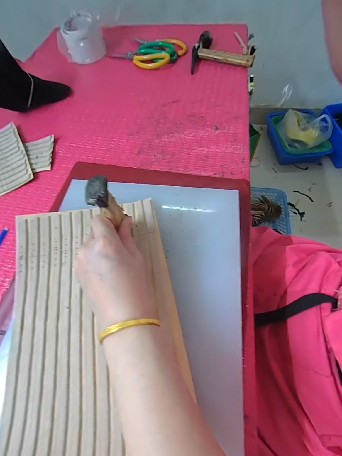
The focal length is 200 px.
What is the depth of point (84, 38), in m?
0.486
